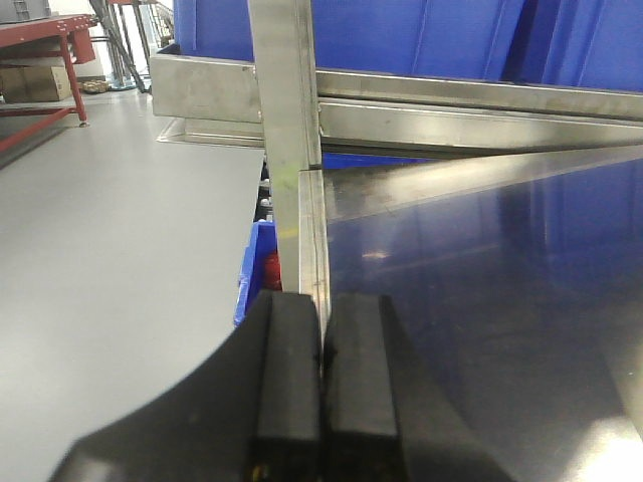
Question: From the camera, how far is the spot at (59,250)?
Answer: 1.613 m.

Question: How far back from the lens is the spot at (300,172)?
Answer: 0.573 m.

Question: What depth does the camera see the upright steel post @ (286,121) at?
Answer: 0.552 m.

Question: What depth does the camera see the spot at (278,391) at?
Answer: 0.081 m.

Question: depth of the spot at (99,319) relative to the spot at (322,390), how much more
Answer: 1.353 m.

